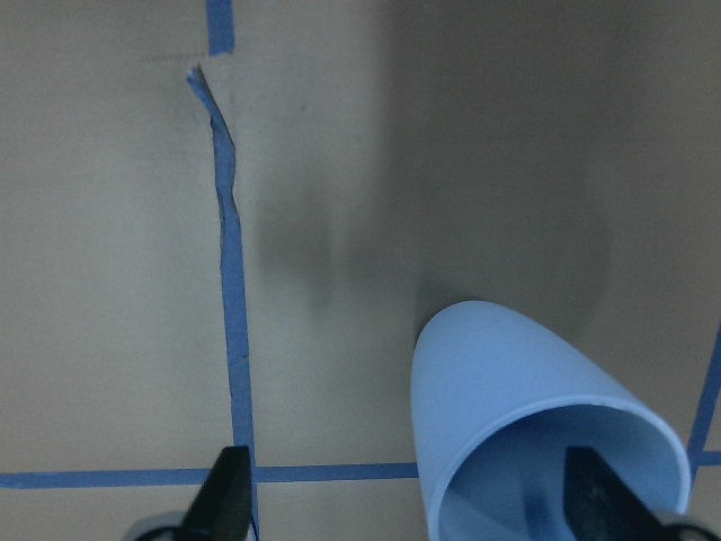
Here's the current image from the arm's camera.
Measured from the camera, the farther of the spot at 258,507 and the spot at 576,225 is the spot at 258,507.
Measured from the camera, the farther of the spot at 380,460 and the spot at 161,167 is the spot at 380,460.
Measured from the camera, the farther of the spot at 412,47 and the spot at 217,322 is the spot at 217,322.
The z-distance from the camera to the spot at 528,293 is 24.7 cm.
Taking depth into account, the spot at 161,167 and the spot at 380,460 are 17.9 cm apart.
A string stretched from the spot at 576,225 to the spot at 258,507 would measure 21.6 cm.
